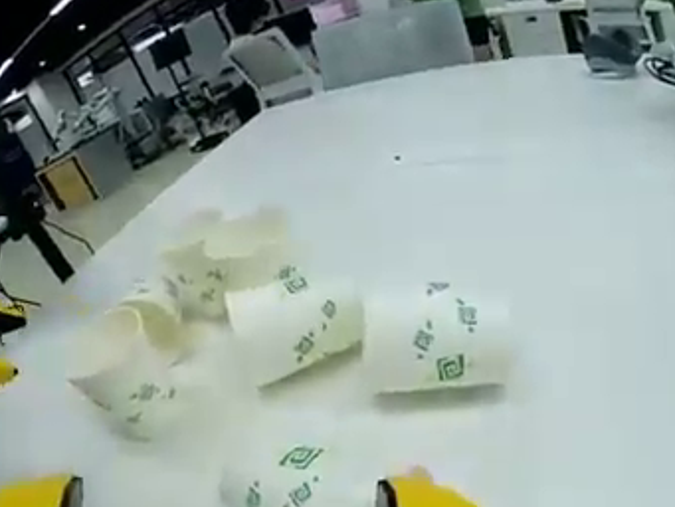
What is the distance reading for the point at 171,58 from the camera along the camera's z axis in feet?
11.518

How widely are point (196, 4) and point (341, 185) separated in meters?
5.239

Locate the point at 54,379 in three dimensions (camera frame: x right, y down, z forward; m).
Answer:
(-0.300, 0.137, 0.359)

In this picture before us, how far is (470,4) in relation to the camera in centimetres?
196.0

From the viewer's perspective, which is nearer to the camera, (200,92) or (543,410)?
(543,410)

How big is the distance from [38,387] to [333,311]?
34.9 centimetres

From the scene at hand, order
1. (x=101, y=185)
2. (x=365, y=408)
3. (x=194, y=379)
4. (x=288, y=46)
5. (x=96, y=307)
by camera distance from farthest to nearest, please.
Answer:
(x=101, y=185) > (x=288, y=46) > (x=96, y=307) > (x=194, y=379) > (x=365, y=408)

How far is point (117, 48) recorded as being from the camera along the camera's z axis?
4.449 metres

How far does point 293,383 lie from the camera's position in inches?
11.18

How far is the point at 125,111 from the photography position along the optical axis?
4.486 meters

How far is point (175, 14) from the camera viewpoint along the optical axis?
4.461 metres

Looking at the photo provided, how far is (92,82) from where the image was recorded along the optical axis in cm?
444.6

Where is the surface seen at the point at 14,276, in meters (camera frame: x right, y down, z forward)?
(-2.939, 0.175, 2.995)

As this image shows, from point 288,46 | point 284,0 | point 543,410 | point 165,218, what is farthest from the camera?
point 284,0

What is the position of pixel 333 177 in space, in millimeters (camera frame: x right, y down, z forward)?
(-3, -107, 582)

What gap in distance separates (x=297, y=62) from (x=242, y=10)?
1.392 feet

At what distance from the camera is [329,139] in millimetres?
745

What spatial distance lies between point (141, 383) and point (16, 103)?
18.823ft

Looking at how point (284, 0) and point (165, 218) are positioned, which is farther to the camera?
point (284, 0)

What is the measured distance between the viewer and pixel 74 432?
0.929 ft

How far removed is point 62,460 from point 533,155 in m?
0.591

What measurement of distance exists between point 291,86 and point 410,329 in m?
2.052

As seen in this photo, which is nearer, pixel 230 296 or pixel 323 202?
pixel 230 296
